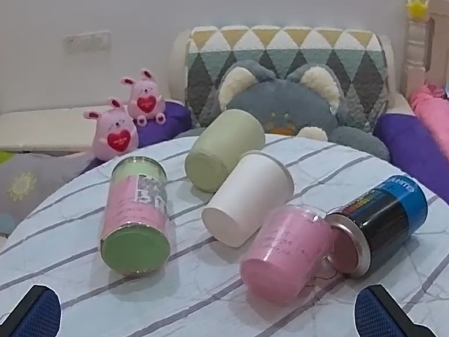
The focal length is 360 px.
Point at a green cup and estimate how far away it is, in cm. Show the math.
Position in the image: (236, 132)
Edge pixels: (189, 179), (255, 118)
Apparent size = sqrt((255 - 189)^2 + (179 - 118)^2) = 90 px
Real size ≈ 12.1 cm
Depth = focal length * real size / apparent size = 360 * 12.1 / 90 = 48.4 cm
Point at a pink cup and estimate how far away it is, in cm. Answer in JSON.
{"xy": [291, 247], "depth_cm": 28.0}
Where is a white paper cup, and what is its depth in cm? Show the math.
Position in the image: (259, 184)
Edge pixels: (219, 241), (278, 161)
Apparent size = sqrt((278 - 219)^2 + (241 - 161)^2) = 99 px
Real size ≈ 10.4 cm
Depth = focal length * real size / apparent size = 360 * 10.4 / 99 = 37.8 cm
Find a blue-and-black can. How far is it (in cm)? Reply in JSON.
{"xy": [372, 226], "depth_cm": 28.4}
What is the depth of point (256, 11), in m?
1.182
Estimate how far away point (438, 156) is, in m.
0.755
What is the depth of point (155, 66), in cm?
139.9
